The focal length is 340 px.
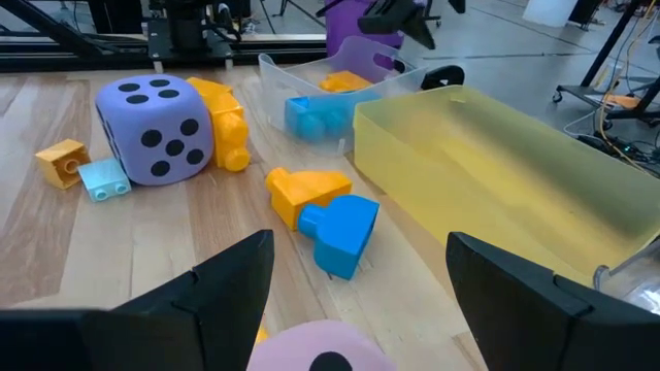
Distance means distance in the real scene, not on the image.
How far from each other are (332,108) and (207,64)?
0.289 meters

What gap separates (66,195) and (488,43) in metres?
4.636

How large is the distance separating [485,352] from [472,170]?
1.132 feet

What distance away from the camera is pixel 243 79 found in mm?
533

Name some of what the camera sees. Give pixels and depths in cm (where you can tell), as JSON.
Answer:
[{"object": "purple black-dotted die", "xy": [156, 128], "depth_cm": 27.9}, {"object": "clear plastic tray", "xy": [308, 71]}]

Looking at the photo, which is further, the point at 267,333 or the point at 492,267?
the point at 267,333

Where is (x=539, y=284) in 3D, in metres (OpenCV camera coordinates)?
(0.044, 0.020, 0.070)

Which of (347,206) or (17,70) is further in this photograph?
(17,70)

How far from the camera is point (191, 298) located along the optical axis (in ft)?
0.206

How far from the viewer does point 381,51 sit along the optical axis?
504 millimetres

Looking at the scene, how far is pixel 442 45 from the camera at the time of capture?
12.345ft

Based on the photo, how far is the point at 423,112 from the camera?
17.00 inches

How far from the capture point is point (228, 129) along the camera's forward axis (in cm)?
31.4

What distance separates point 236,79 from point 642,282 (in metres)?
0.545

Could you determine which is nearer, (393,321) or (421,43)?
(393,321)

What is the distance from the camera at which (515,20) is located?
509.9 cm

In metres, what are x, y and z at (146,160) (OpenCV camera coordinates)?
(-0.158, -0.023, 0.289)

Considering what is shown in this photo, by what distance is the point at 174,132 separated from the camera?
29.2cm
